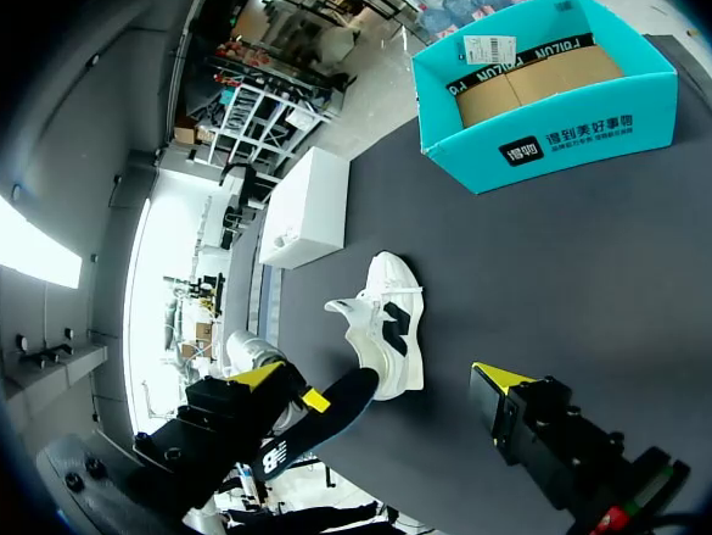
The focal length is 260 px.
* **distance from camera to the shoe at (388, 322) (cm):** 44
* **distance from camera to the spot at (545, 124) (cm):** 21
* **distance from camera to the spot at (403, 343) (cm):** 44
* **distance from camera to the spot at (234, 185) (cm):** 341
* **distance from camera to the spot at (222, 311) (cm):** 356
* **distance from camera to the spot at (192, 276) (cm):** 338
